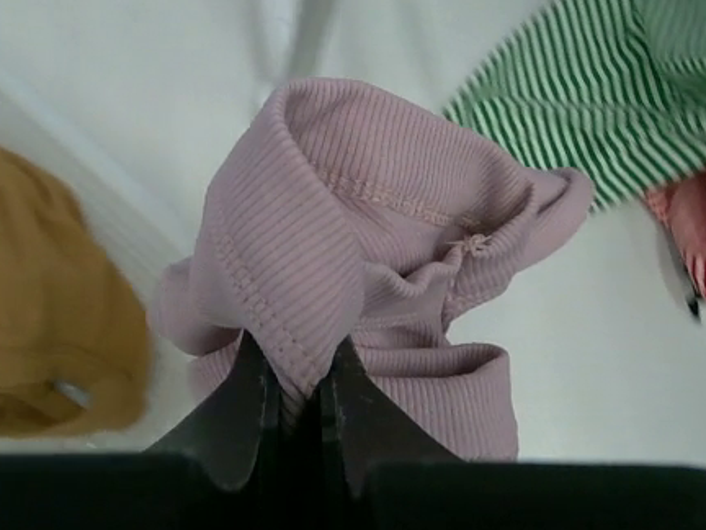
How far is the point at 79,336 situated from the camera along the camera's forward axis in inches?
15.61

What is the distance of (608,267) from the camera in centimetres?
53.5

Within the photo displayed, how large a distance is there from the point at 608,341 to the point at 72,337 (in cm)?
39.4

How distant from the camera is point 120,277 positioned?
16.59 inches

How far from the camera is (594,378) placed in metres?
0.492

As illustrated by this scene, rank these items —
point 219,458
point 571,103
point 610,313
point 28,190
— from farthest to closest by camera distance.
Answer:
point 571,103, point 610,313, point 28,190, point 219,458

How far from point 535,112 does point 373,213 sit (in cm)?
46.1

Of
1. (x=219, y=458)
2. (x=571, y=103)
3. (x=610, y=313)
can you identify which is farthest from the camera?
(x=571, y=103)

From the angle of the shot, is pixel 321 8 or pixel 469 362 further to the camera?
pixel 321 8

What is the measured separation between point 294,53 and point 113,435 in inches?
11.30

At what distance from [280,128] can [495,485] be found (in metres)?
0.095

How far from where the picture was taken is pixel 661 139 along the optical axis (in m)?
0.526

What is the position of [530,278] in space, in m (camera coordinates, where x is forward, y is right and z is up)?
(0.515, 0.141, -0.011)

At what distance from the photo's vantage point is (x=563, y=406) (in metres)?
0.478

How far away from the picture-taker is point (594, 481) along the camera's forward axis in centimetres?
3.4

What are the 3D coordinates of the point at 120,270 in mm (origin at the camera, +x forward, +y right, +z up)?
(423, -158, -4)

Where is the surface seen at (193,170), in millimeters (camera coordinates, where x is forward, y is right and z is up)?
(496, -126, 74)

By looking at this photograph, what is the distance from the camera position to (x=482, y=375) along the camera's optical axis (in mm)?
144

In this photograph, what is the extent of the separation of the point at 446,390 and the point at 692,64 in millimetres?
455

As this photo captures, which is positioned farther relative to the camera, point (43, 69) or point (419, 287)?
point (43, 69)

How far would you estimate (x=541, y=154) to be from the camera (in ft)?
1.803

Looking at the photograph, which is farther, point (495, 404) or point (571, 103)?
point (571, 103)

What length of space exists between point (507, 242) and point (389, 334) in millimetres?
35
